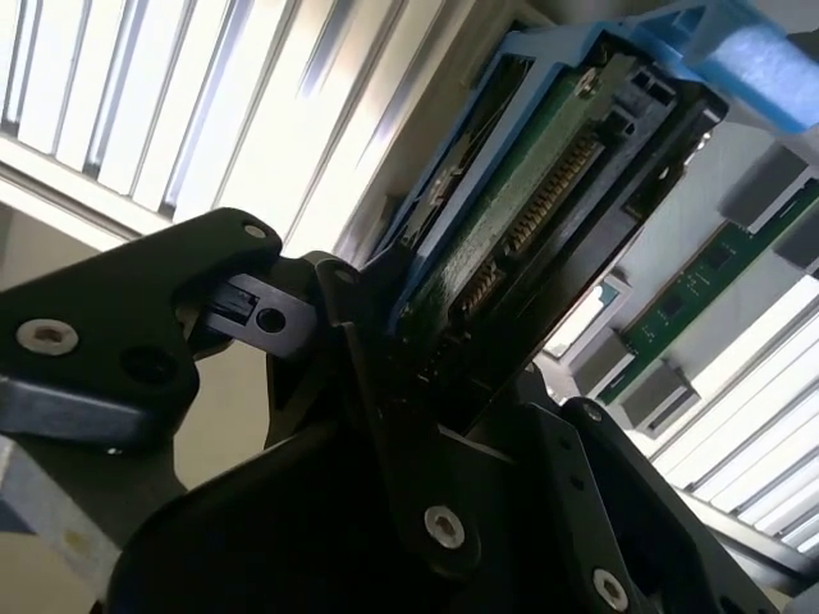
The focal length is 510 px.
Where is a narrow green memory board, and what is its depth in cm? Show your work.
Position in the image: (735, 248)
Endpoints: (686, 267), (716, 297)
Size in pixels = √((716 - 686)² + (297 - 267)²) = 42 px
Physical size ≈ 2.1 cm
Distance = focal length · physical size / size in pixels = 510 · 2.1 / 42 = 25.5 cm
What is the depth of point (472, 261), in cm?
11.5
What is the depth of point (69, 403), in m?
0.061
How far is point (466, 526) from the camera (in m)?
0.068
